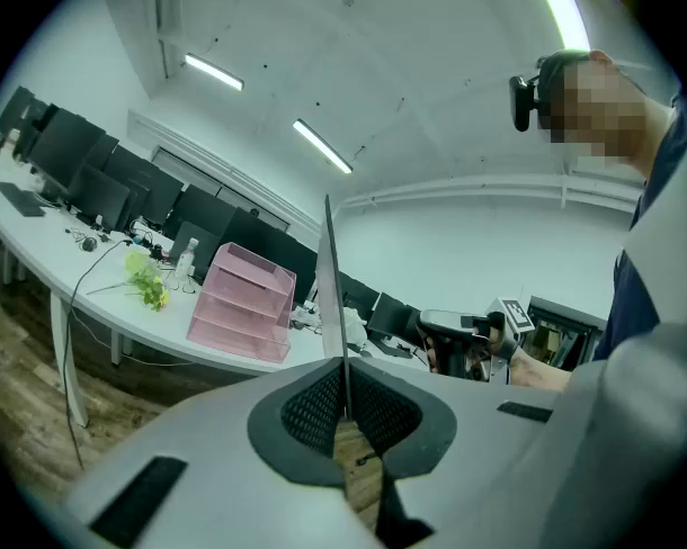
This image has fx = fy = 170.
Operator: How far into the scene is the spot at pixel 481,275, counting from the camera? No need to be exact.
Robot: ~65 in
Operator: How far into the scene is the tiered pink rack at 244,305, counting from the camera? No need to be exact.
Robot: ~17 in
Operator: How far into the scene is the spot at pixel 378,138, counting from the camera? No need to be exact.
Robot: ~88 in
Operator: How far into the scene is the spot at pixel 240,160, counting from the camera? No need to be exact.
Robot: ~101 in
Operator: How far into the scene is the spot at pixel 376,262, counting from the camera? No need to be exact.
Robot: ~112 in
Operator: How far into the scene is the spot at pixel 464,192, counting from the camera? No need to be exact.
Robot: ~69 in
